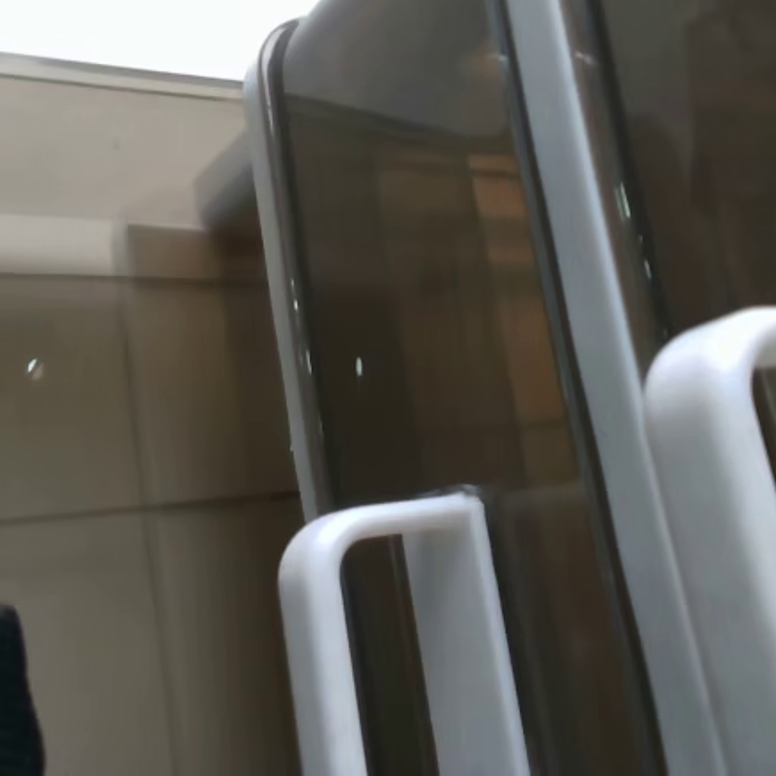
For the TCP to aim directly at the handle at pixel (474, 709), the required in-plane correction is 0.2 inches to the right and 1.9 inches down.
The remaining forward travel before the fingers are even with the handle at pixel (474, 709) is 1.8 inches.
